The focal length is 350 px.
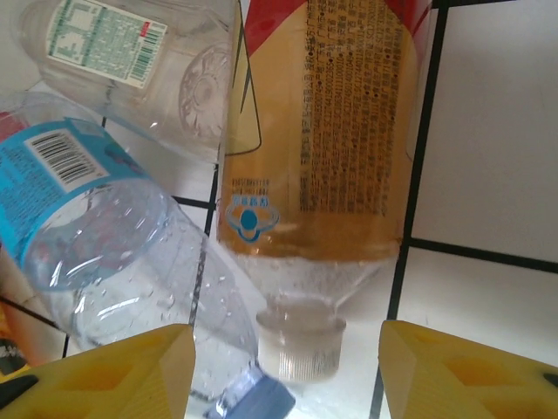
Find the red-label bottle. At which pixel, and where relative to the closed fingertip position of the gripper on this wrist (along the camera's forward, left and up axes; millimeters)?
[323, 130], offset (-1, -10, 57)

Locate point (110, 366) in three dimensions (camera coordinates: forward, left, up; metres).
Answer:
(0.070, 0.035, -0.031)

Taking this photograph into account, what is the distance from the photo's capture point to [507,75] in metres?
0.129

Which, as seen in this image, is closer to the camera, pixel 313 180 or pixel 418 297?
pixel 313 180

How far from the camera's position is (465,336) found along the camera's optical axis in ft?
0.422

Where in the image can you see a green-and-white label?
(147, 61)

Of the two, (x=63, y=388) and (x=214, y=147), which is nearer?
(x=63, y=388)

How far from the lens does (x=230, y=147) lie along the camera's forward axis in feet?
0.342

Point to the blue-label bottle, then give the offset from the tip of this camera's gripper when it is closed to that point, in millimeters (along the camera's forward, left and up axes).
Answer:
(96,228), offset (44, 75, 28)

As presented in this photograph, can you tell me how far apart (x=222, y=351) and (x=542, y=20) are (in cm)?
17.2

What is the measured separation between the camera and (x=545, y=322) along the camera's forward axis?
0.389 feet

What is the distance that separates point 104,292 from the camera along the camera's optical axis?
13.4 cm

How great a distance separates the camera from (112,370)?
0.070 meters

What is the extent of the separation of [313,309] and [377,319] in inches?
1.63

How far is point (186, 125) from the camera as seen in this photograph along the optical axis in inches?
5.60

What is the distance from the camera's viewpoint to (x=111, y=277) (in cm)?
13.5

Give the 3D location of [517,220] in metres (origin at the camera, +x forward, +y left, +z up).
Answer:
(0.124, -0.087, -0.003)

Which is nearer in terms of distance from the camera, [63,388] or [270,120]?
[63,388]

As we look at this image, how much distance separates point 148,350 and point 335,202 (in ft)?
0.190
